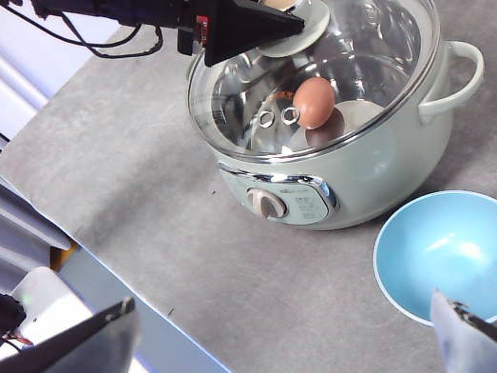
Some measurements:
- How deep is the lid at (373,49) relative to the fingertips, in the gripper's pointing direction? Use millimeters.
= 369
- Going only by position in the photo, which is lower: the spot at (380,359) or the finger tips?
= The spot at (380,359)
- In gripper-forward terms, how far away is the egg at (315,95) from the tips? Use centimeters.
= 33.8
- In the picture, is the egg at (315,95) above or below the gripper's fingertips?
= Above
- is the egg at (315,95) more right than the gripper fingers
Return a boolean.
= True
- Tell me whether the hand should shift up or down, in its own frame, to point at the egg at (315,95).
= up
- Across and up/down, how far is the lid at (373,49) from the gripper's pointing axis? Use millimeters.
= 89 right, 82 up
